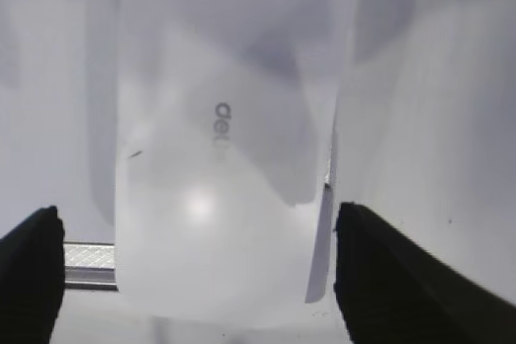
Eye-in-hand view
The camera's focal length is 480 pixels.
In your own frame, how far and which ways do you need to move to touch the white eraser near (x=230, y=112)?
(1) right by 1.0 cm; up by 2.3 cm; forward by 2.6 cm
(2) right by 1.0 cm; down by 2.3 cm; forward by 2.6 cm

(1) right by 1.0 cm; up by 2.3 cm; forward by 2.6 cm

